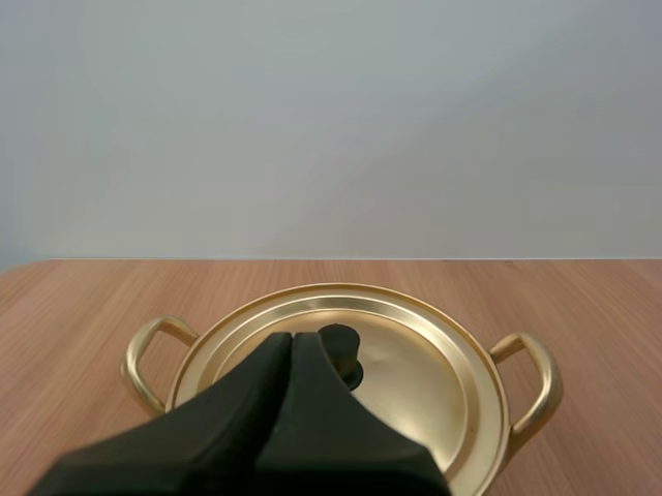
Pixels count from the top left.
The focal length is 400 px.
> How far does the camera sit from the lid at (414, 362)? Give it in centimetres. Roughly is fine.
23 centimetres.
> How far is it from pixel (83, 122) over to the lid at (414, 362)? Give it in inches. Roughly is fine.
14 inches.
